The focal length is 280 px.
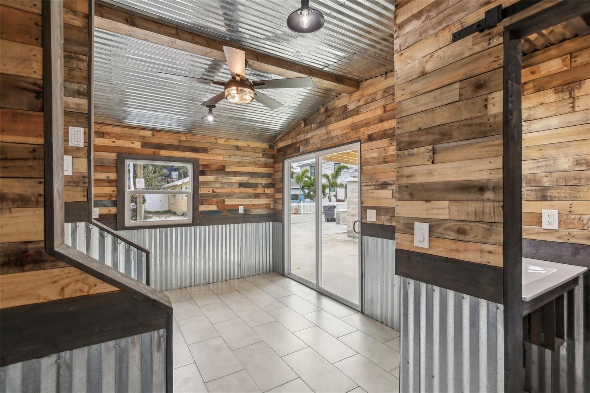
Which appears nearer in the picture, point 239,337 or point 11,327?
point 11,327

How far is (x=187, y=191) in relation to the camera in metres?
4.97

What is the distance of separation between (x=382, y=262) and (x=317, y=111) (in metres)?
2.57

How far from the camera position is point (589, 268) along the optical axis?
1.96 metres

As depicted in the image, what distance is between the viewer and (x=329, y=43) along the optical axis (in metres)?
2.80

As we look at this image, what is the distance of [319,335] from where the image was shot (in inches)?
126

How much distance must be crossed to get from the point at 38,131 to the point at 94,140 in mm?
3961

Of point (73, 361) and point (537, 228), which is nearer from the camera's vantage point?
point (73, 361)

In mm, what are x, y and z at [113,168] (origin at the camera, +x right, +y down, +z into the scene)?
(-2828, -438, 4383)

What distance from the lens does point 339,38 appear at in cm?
272

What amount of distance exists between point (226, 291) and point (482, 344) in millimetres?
3887

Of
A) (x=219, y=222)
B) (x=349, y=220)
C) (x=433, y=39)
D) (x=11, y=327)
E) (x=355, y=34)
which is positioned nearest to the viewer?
(x=11, y=327)

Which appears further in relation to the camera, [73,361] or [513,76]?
[513,76]

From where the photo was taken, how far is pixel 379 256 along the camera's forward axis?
138 inches

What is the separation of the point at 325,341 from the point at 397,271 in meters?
1.60

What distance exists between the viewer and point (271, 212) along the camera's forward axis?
5.84m

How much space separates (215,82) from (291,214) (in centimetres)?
330

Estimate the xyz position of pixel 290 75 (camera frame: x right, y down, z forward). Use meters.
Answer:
(-0.06, -1.42, 3.31)

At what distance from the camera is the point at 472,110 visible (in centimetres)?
154

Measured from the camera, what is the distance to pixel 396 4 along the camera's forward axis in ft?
6.54

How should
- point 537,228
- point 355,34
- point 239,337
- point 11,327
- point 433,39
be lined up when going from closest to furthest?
point 11,327 → point 433,39 → point 537,228 → point 355,34 → point 239,337

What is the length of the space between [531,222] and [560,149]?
582 mm

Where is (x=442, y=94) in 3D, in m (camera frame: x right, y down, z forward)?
(0.88, -0.61, 1.69)
